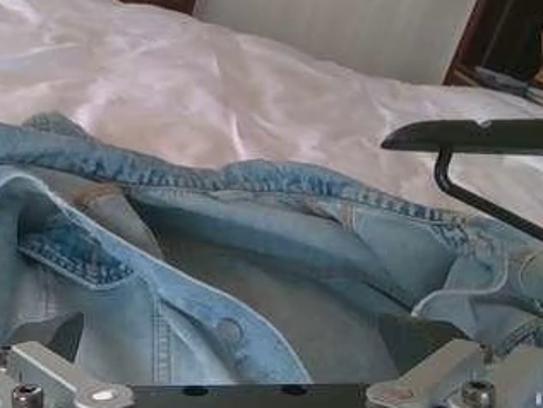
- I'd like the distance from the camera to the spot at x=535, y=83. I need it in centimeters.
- 273.6 centimetres
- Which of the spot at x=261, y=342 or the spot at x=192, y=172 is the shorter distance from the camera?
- the spot at x=261, y=342
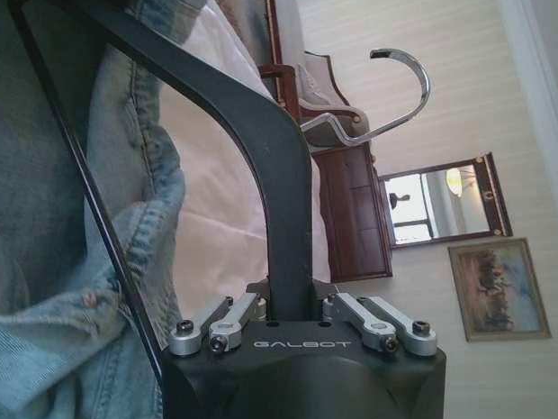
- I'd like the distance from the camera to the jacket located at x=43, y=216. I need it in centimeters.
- 25.1 centimetres
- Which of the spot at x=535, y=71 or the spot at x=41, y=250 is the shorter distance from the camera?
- the spot at x=41, y=250
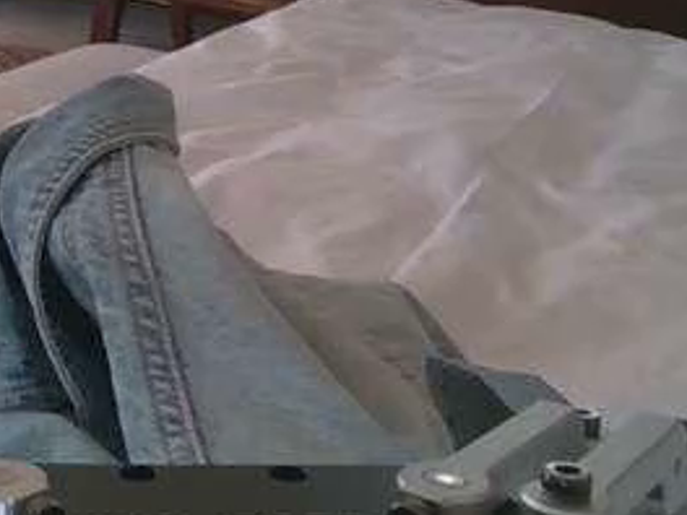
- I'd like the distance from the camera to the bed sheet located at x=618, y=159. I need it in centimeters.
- 110.0 centimetres
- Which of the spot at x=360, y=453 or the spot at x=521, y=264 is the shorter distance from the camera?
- the spot at x=360, y=453
